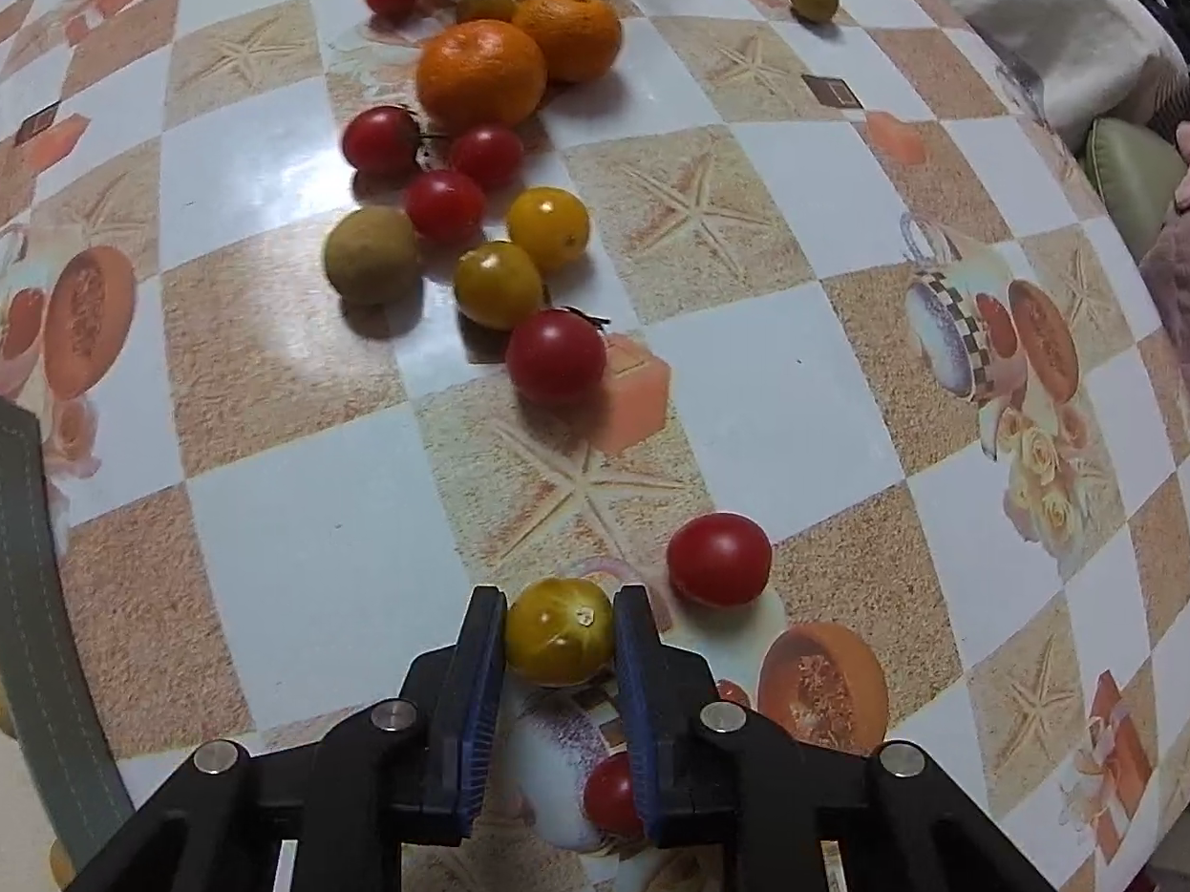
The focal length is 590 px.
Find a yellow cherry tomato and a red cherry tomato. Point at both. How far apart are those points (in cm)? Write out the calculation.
Yellow cherry tomato: pixel (563, 617), depth ≈ 11.3 cm
Red cherry tomato: pixel (722, 552), depth ≈ 12.4 cm
Offset across the image ≈ 3.6 cm
Depth offset = 12.4 − 11.3 = 1.1 cm
Distance = √(offset across the image² + depth offset²) = √(3.6² + 1.1²) = 3.8 cm
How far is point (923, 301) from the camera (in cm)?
17.0
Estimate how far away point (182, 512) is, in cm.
12.8
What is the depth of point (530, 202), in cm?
14.0
